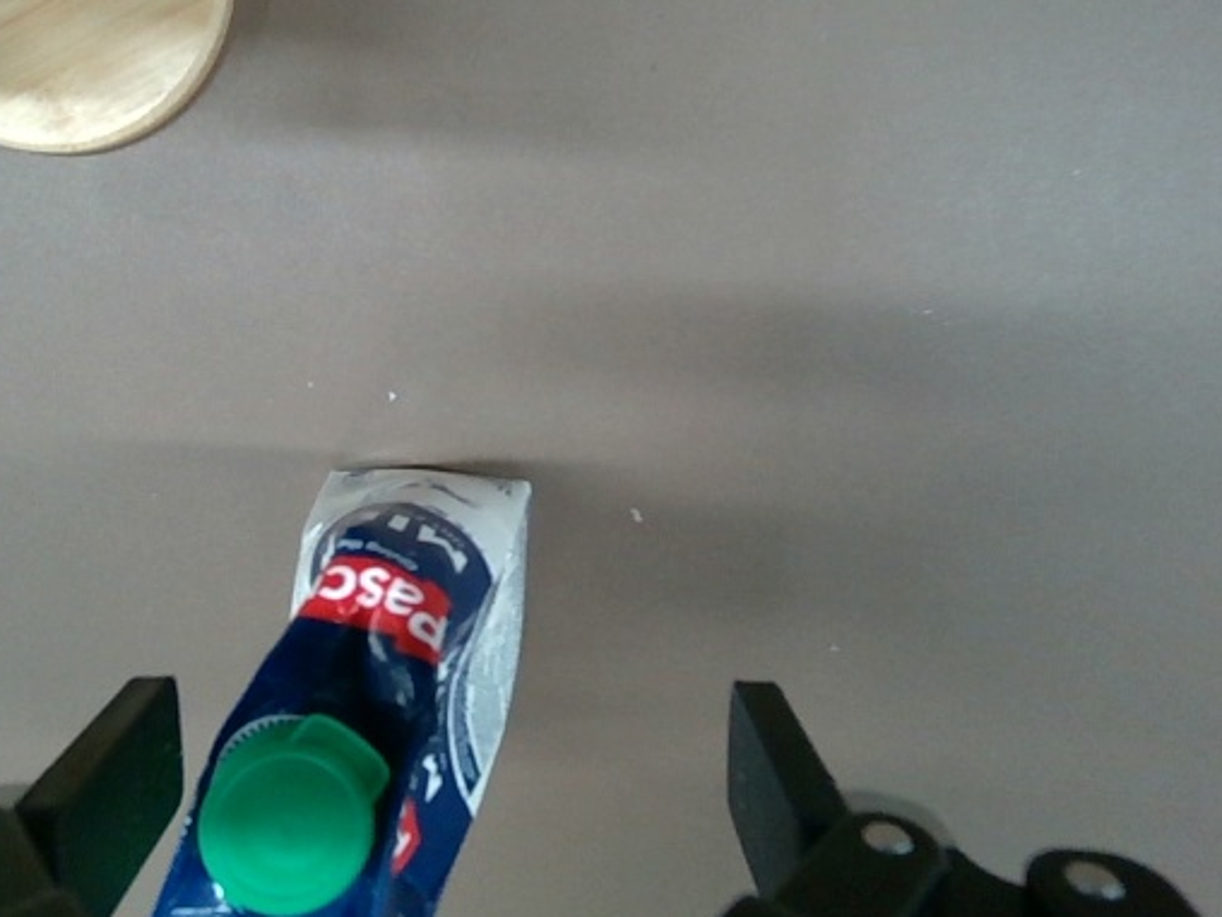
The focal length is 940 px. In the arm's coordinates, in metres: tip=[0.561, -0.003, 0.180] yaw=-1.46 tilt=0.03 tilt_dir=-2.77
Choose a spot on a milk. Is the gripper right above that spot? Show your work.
Milk: at (366, 720)
Spot straight below the gripper: (463, 655)
Error right in the image ~ -0.017 m
Error up in the image ~ 0.000 m
Image right, in the arm's axes = (cos(yaw), sin(yaw)) = (cos(-1.46), sin(-1.46)) = (0.111, -0.994)
Image up, in the arm's axes = (-sin(yaw), cos(yaw)) = (0.994, 0.111)
Move = error right * image right + error up * image up = -0.017 * (0.111, -0.994) + 0.000 * (0.994, 0.111) = (-0.002, 0.017) m
New position = tip + move = (0.561, -0.003) + (-0.002, 0.017) = (0.559, 0.014) m
Length of the move = sqrt((-0.002)**2 + 0.017**2) = 0.017 m
Lined up (within 0.02 m)? 0.017 < 0.02, so yes
